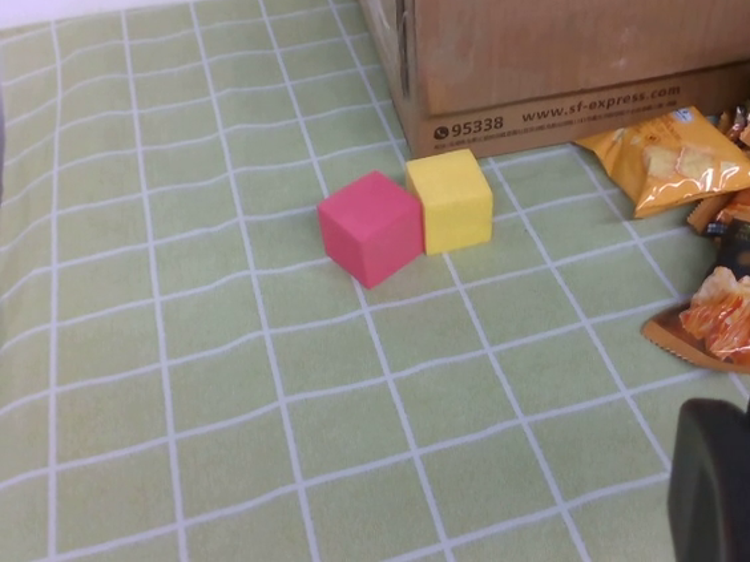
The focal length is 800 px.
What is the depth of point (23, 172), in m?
0.488
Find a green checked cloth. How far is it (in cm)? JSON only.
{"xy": [214, 401], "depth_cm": 36.5}
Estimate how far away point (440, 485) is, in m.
0.334
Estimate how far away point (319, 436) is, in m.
0.351
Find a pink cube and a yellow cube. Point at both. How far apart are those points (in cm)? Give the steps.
Pink cube: at (370, 219), depth ≈ 39.2 cm
Yellow cube: at (447, 182), depth ≈ 40.9 cm
Difference across the image ≈ 4.3 cm
Depth difference = 40.9 - 39.2 = 1.7 cm
Distance = √(difference across the image² + depth difference²) = √(4.3² + 1.7²) = 4.6 cm
